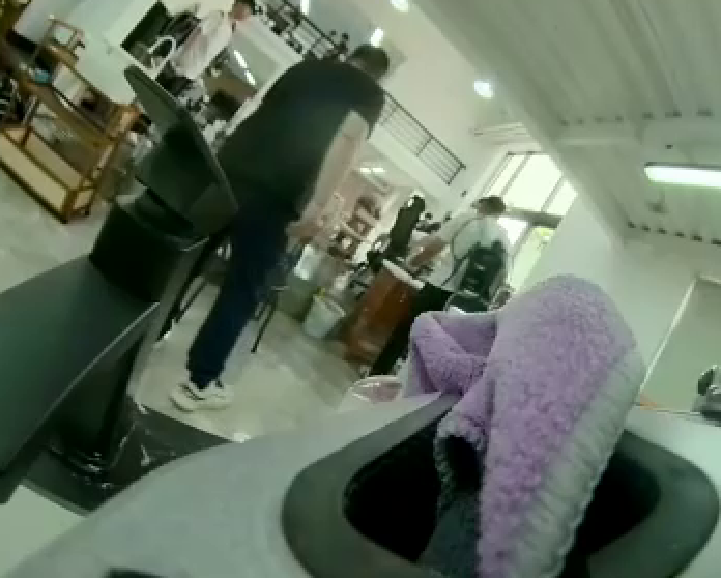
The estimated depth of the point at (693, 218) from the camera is 201 cm.
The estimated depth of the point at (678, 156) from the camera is 156 cm.
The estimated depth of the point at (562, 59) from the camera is 173 cm.
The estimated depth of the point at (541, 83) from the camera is 217 cm.
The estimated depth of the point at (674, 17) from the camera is 74 cm.
